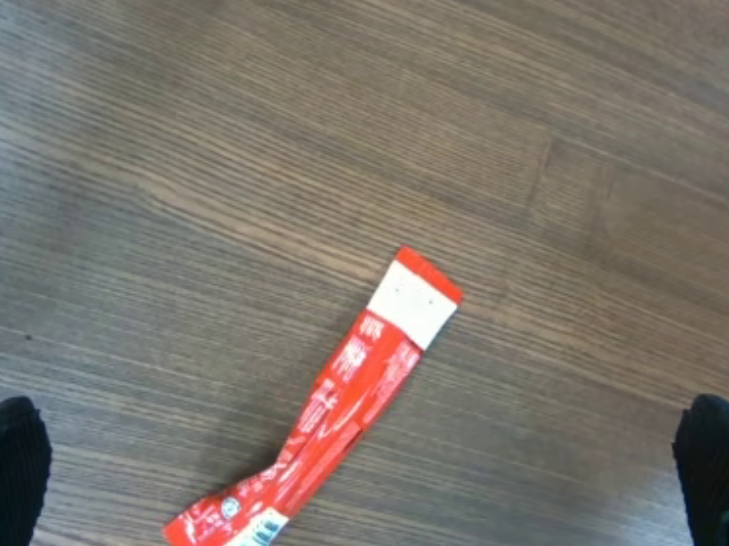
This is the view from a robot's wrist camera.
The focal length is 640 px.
How far is the red packet from my fingertips? (in mm)
177 millimetres
The white barcode label, left of the hand or right of it?
left
How far is it, along the gripper's heading, from the fingertips to the white barcode label? (in mm)
93 millimetres
